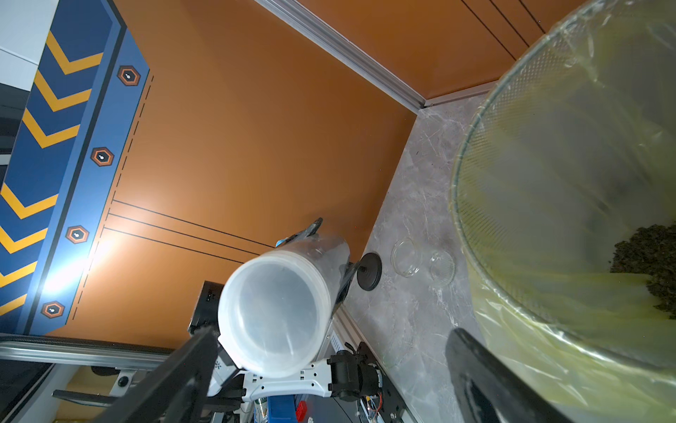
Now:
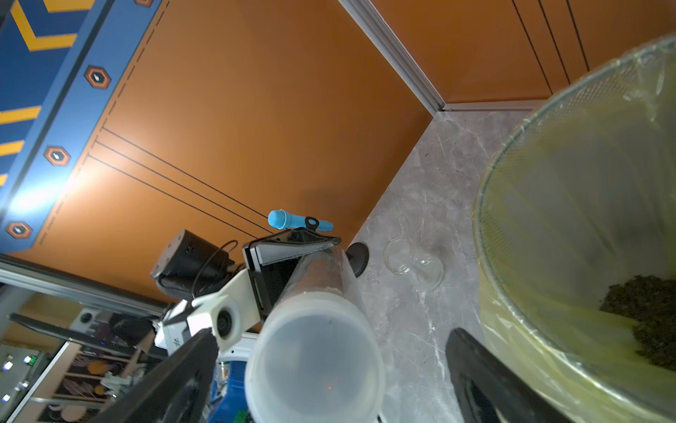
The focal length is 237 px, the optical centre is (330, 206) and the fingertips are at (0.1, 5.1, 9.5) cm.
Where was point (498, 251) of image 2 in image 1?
[481, 236]
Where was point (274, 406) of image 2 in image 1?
out of view
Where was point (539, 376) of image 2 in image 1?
[531, 351]
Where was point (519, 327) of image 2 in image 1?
[507, 307]
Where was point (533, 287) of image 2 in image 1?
[524, 264]
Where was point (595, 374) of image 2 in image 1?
[579, 340]
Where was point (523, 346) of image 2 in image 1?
[514, 325]
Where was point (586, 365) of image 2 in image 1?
[570, 332]
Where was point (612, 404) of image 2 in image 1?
[599, 366]
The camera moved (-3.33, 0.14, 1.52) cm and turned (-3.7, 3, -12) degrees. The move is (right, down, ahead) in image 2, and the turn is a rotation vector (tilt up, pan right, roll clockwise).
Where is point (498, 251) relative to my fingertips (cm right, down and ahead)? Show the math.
Same point in image 1: (481, 236)
Lens distortion: small
Without the rotation = (481, 236) rotated by (3.7, -3, 12) degrees = (455, 248)
Shift in x = 455 - 498 = -43 px
Pixels from centre = 455 - 330 = 125 px
Depth = (focal length · move right - pixels from centre · move ahead) / shift = (237 · (-3.33) - 125 · 1.52) / (-43) = (-789.21 - 190) / (-43) = -979.21 / (-43) = 22.8 cm
Right of the camera ≈ 16.1 cm
Down from the camera ≈ 4.0 cm
From the fingertips = (right, down, depth) - fingertips = (16.1, 4.0, 22.8) - (0.1, 5.1, 9.5) = (16.0, -1.1, 13.3) cm
Between the fingers? no
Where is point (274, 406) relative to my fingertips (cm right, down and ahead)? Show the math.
Same point in image 1: out of view, so can't triangulate
Depth by eye ≈ 8.3 cm
Right of the camera ≈ -2.0 cm
Down from the camera ≈ 6.6 cm
From the fingertips = (right, down, depth) - fingertips = (-2.0, 6.6, 8.3) - (0.1, 5.1, 9.5) = (-2.1, 1.5, -1.2) cm
Between the fingers? maybe
